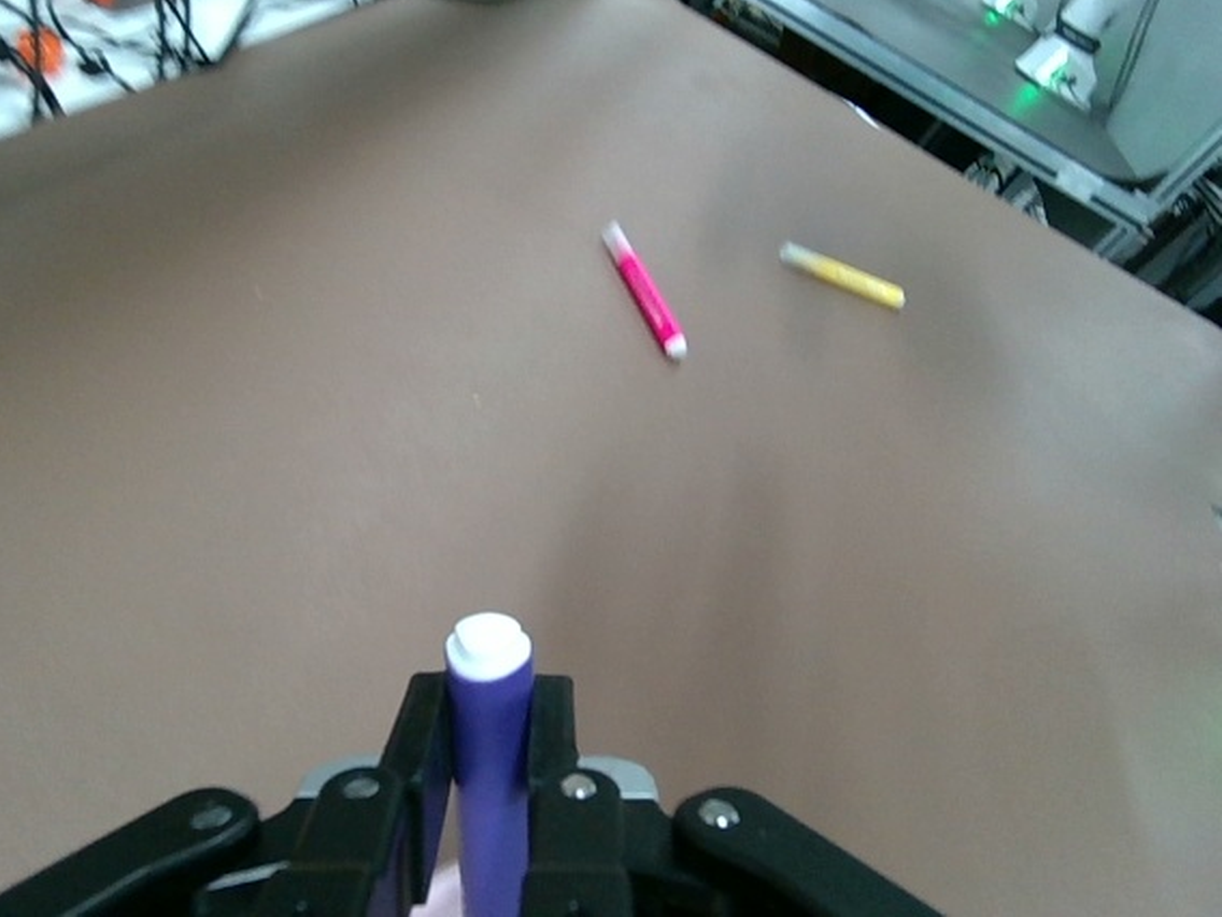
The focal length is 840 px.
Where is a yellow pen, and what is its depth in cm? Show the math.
Pixel: (827, 270)
Edges: (781, 250), (904, 301)
Size in the image = sqrt((904 - 781)^2 + (301 - 250)^2) = 133 px
Physical size ≈ 11.6 cm
Depth = focal length * physical size / size in the image = 840 * 11.6 / 133 = 73.3 cm
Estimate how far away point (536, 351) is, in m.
0.501
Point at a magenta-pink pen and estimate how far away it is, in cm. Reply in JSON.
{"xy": [631, 270], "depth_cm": 57.9}
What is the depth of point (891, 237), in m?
0.800
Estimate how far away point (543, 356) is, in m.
0.501
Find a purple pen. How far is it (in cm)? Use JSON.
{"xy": [487, 646], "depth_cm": 14.8}
